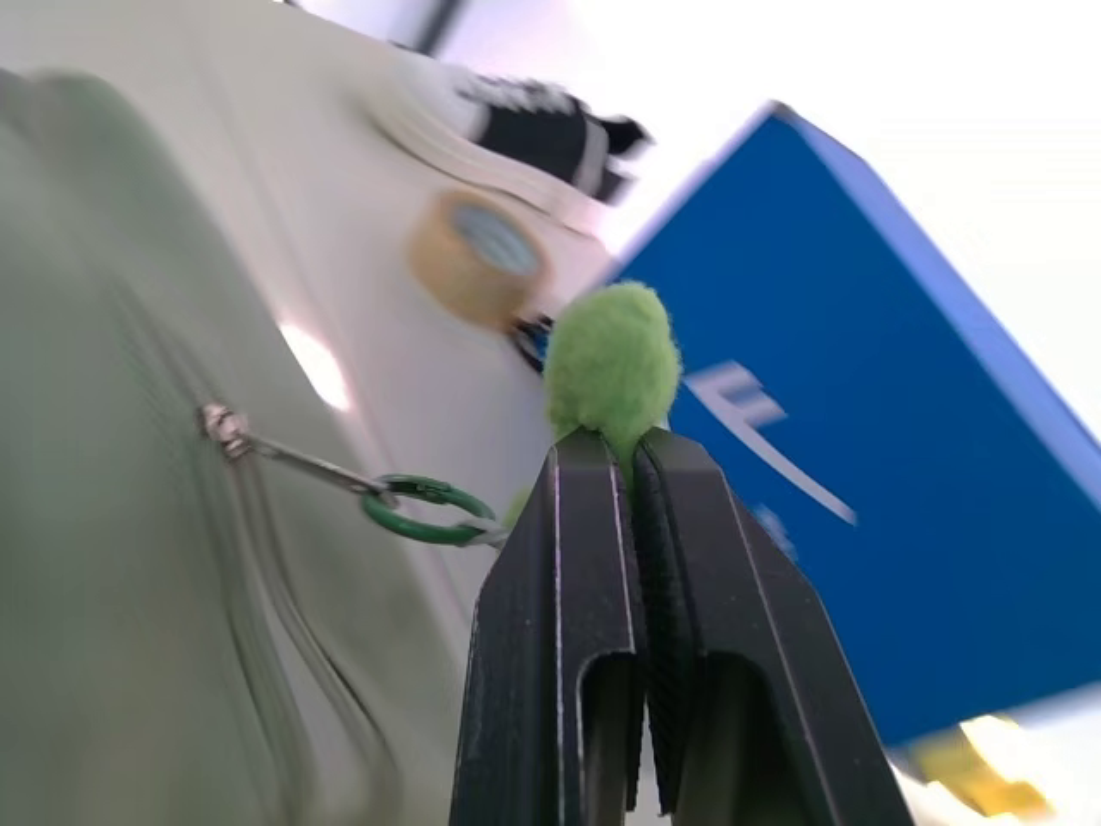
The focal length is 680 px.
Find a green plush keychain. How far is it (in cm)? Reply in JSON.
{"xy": [611, 360], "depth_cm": 9.1}
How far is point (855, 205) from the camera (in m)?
0.30
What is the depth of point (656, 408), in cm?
9.3
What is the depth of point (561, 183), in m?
0.55
